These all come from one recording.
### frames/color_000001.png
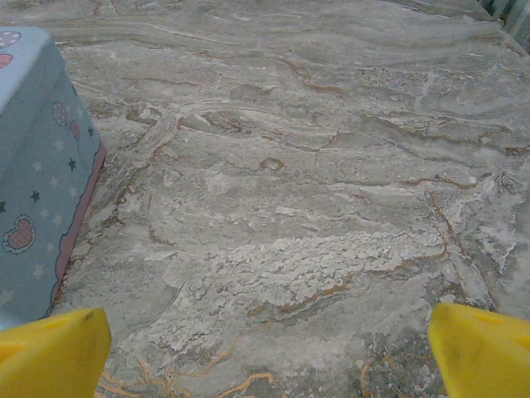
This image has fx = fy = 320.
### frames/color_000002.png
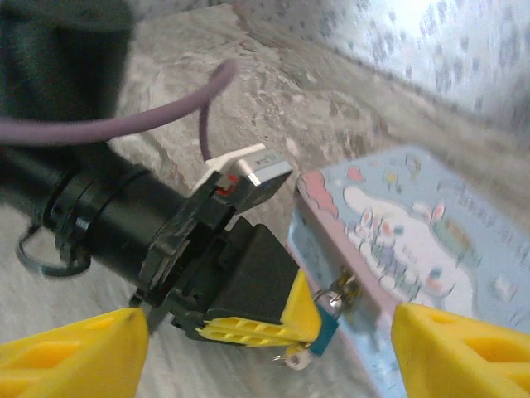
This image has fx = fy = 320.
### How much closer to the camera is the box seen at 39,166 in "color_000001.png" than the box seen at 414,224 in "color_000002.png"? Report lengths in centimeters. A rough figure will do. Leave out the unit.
8

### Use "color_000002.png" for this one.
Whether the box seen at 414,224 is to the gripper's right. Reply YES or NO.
YES

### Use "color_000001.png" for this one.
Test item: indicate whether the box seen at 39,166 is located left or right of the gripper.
left

